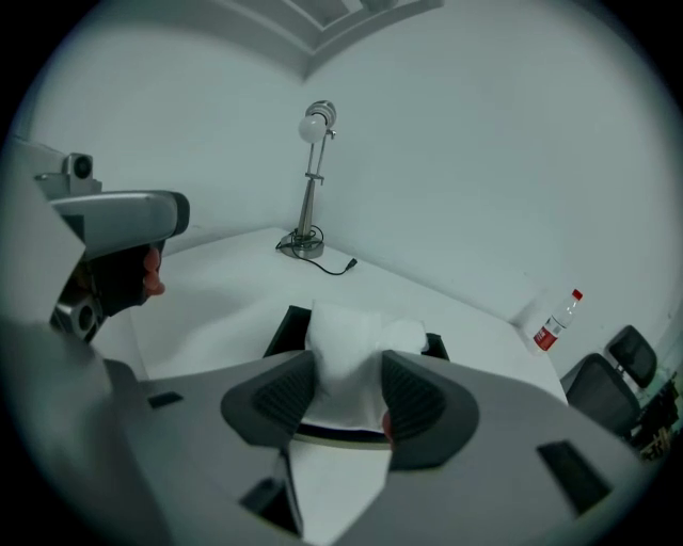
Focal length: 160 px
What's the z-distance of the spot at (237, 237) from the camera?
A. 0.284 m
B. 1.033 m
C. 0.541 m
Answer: C
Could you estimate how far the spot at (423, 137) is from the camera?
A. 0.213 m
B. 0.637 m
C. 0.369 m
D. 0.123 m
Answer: C
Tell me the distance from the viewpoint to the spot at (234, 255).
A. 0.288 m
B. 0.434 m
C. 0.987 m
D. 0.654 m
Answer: B
